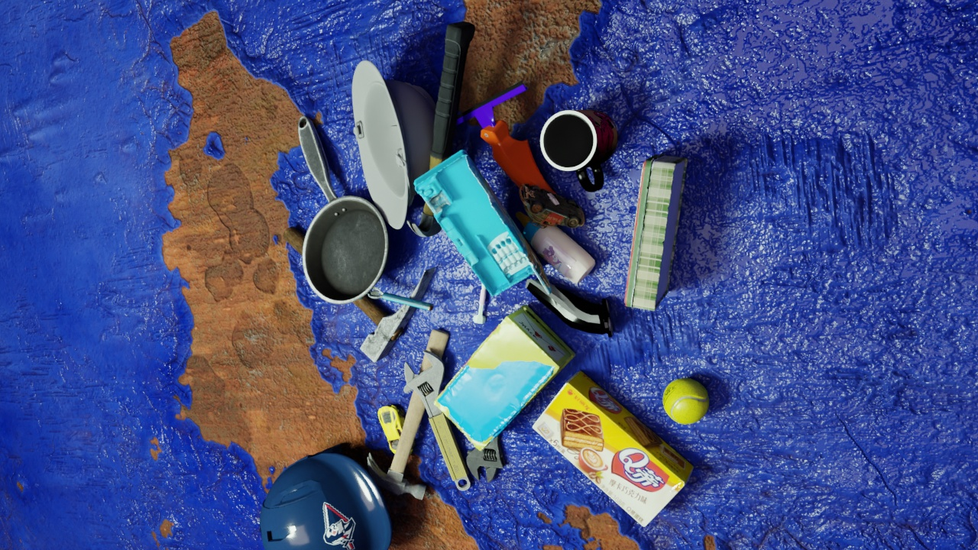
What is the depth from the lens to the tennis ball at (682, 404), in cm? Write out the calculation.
Edge pixels: (662, 401), (709, 401)
True size across the line of sight ≈ 6.9 cm
Apparent size = 709 - 662 = 47 px
Focal length ≈ 700 px
Depth = focal length · true size / apparent size = 700 · 6.9 / 47 = 102.8 cm
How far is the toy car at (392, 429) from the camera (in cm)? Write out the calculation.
Edge pixels: (379, 408), (396, 453)
True size across the line of sight ≈ 9.0 cm
Apparent size = √((396 - 379)² + (453 - 408)²) = 48 px
Depth = focal length · true size / apparent size = 700 · 9.0 / 48 = 131.2 cm
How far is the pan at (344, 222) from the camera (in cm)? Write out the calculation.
Edge pixels: (311, 120), (317, 294)
True size across the line of sight ≈ 30.5 cm
Apparent size = √((317 - 311)² + (294 - 120)²) = 174 px
Depth = focal length · true size / apparent size = 700 · 30.5 / 174 = 122.7 cm
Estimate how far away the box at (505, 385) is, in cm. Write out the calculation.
Edge pixels: (549, 327), (456, 426)
True size across the line of sight ≈ 22.1 cm
Apparent size = √((549 - 456)² + (426 - 327)²) = 136 px
Depth = focal length · true size / apparent size = 700 · 22.1 / 136 = 113.8 cm
